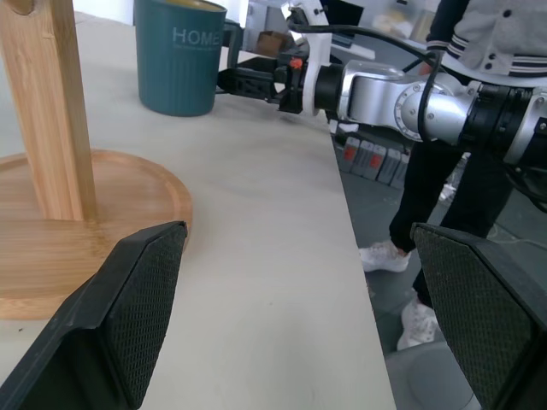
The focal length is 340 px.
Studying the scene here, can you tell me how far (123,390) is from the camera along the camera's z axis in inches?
2.50

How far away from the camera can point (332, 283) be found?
0.215 meters

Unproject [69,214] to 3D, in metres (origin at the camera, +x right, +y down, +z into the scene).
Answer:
(-0.111, 0.005, 0.183)

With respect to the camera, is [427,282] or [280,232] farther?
[280,232]

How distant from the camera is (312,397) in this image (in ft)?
0.507

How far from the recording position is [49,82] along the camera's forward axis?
0.139 m

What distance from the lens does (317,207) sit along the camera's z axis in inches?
11.04

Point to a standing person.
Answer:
[446, 181]

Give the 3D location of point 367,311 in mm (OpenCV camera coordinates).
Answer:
(57, 63, 202)

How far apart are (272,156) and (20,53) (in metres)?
0.222

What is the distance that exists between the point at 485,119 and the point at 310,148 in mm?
163

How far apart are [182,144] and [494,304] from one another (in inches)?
11.33

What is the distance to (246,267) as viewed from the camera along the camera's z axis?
20.9 centimetres

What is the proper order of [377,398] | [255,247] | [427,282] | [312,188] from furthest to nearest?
1. [312,188]
2. [255,247]
3. [377,398]
4. [427,282]

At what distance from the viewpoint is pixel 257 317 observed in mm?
183

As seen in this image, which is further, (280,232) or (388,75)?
(388,75)

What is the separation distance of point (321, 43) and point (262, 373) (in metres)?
0.312

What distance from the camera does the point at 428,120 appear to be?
0.325 metres
